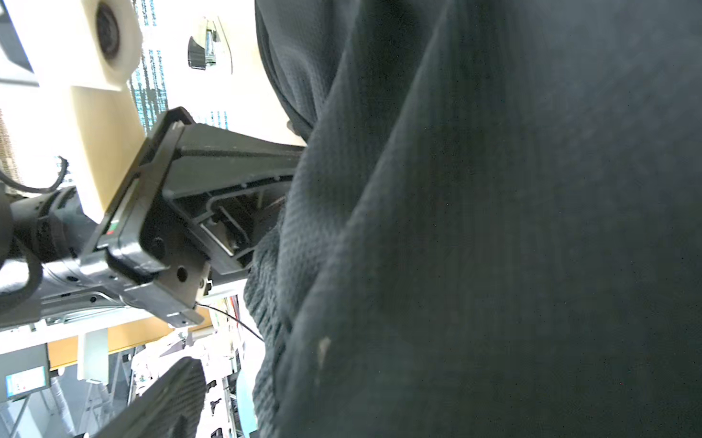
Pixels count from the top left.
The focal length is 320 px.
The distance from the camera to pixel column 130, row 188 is 14.1 centimetres.
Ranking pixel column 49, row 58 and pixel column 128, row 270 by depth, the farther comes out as pixel column 128, row 270.
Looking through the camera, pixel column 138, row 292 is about 15.5 centimetres away.
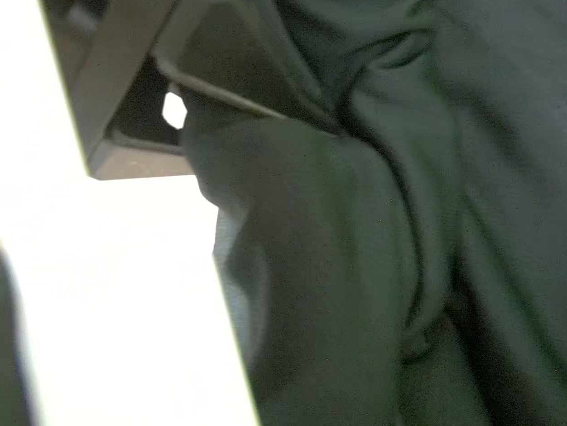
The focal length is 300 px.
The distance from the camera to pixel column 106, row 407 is 7.9 centimetres.
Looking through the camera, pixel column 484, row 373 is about 9.1 centimetres away.
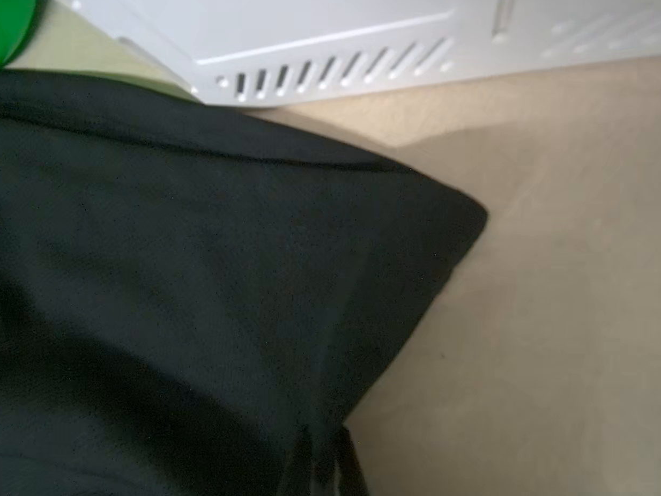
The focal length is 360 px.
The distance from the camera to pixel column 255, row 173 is 10.8 centimetres.
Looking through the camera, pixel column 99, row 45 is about 13.5 centimetres away.
